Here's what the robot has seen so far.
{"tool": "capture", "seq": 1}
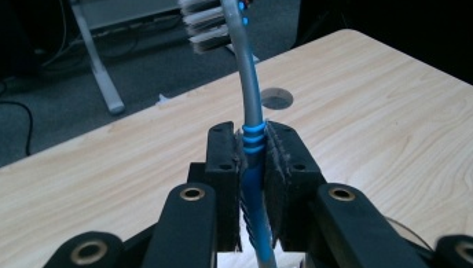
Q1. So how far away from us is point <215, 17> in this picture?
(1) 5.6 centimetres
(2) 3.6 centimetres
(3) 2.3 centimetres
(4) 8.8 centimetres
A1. (4)

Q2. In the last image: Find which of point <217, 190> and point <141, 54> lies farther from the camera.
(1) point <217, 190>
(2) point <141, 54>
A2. (2)

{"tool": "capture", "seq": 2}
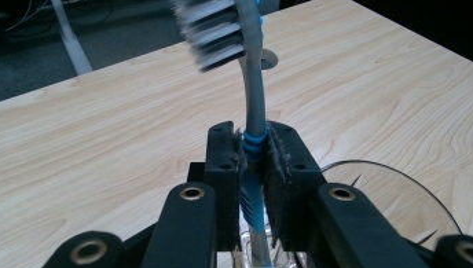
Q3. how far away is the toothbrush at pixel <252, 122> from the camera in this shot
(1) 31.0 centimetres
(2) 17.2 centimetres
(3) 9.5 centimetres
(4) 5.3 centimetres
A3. (3)

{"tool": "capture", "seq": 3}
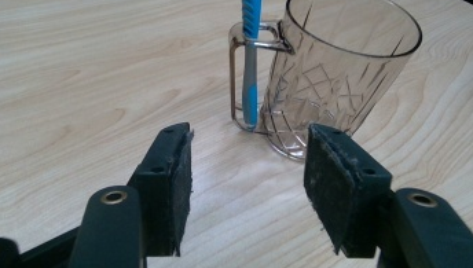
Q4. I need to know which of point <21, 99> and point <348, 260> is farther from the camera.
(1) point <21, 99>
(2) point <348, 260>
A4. (1)

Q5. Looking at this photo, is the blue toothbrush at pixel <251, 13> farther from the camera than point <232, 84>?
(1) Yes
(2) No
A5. (2)

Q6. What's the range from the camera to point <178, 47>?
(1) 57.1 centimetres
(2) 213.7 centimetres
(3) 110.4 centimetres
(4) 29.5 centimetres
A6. (4)

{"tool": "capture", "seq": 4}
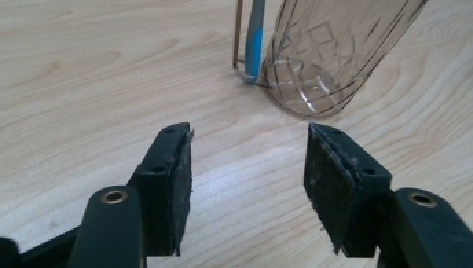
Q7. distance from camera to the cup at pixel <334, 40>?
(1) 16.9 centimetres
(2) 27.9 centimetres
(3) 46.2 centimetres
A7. (1)

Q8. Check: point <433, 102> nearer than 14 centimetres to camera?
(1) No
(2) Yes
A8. (1)

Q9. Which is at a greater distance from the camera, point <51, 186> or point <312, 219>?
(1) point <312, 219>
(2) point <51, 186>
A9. (1)

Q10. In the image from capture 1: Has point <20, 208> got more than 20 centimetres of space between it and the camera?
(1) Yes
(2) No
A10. (1)

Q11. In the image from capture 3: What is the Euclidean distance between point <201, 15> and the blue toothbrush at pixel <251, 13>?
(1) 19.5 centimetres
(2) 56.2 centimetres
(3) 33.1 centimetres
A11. (1)

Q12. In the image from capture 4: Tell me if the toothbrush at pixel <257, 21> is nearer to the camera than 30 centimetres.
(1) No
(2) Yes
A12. (2)

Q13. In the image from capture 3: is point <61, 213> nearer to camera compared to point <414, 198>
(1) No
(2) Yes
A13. (1)

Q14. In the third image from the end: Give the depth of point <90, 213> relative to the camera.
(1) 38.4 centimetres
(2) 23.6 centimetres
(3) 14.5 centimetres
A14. (2)

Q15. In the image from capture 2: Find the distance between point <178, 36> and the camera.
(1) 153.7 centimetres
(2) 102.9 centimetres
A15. (1)

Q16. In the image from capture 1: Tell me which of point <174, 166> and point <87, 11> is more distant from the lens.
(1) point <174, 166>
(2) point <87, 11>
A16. (2)

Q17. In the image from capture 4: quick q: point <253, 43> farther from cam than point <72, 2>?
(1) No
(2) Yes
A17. (1)

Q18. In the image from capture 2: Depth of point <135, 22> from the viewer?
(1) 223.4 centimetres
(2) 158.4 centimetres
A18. (2)

